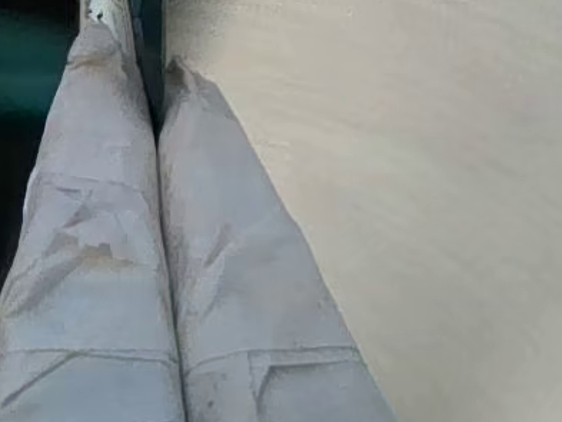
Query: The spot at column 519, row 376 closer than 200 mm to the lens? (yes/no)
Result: No
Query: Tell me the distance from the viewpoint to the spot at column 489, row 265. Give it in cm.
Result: It's roughly 31.9 cm from the lens.
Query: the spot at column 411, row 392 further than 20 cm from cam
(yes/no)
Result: Yes
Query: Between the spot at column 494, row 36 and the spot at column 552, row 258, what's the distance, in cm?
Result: Straight line: 7.4 cm.
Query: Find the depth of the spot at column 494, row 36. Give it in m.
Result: Its depth is about 0.302 m.
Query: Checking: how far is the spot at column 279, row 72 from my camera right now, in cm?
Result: 29.4 cm.
